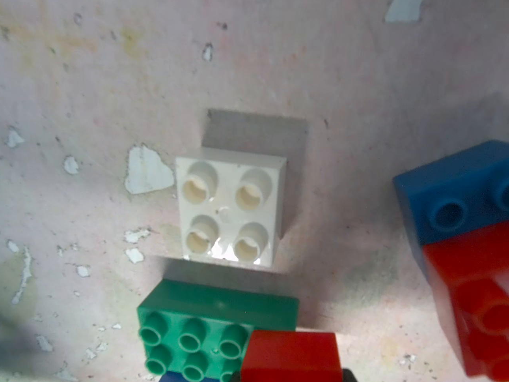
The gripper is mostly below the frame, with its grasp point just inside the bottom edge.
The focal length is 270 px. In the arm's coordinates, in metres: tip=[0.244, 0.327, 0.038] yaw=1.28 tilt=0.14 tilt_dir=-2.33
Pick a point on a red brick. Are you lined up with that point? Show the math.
Red brick: pixel (291, 363)
Where the gripper would land: (285, 378)
Offset right in the image ≈ 0.003 m
Offset up in the image ≈ 0.012 m
Image right, in the arm's axes = (cos(yaw), sin(yaw)) = (cos(1.28), sin(1.28)) = (0.287, 0.958)
Image up, in the arm's axes = (-sin(yaw), cos(yaw)) = (-0.958, 0.287)
Move = offset right * image right + offset up * image up = 0.003 * (0.287, 0.958) + 0.012 * (-0.958, 0.287) = (-0.011, 0.006) m
Target = tip + move = (0.244, 0.327) + (-0.011, 0.006) = (0.233, 0.333) m
Distance to move = sqrt((-0.011)^2 + 0.006^2) = 0.013 m
Lined up (within 0.02 m)? 0.013 < 0.02, so yes
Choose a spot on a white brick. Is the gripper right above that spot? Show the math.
White brick: pixel (230, 207)
Where the gripper would land: (285, 378)
Offset right in the image ≈ -0.020 m
Offset up in the image ≈ 0.056 m
Image right, in the arm's axes = (cos(yaw), sin(yaw)) = (cos(1.28), sin(1.28)) = (0.287, 0.958)
Image up, in the arm's axes = (-sin(yaw), cos(yaw)) = (-0.958, 0.287)
Move = offset right * image right + offset up * image up = -0.020 * (0.287, 0.958) + 0.056 * (-0.958, 0.287) = (-0.059, -0.003) m
Target = tip + move = (0.244, 0.327) + (-0.059, -0.003) = (0.185, 0.324) m
Distance to move = sqrt((-0.059)^2 + (-0.003)^2) = 0.059 m
Lined up (within 0.02 m)? 0.059 >= 0.02, so no
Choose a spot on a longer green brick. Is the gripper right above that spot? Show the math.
Longer green brick: pixel (206, 336)
Where the gripper would land: (285, 378)
Offset right in the image ≈ -0.035 m
Offset up in the image ≈ 0.002 m
Image right, in the arm's axes = (cos(yaw), sin(yaw)) = (cos(1.28), sin(1.28)) = (0.287, 0.958)
Image up, in the arm's axes = (-sin(yaw), cos(yaw)) = (-0.958, 0.287)
Move = offset right * image right + offset up * image up = -0.035 * (0.287, 0.958) + 0.002 * (-0.958, 0.287) = (-0.012, -0.033) m
Target = tip + move = (0.244, 0.327) + (-0.012, -0.033) = (0.232, 0.294) m
Distance to move = sqrt((-0.012)^2 + (-0.033)^2) = 0.035 m
Lined up (within 0.02 m)? 0.035 >= 0.02, so no
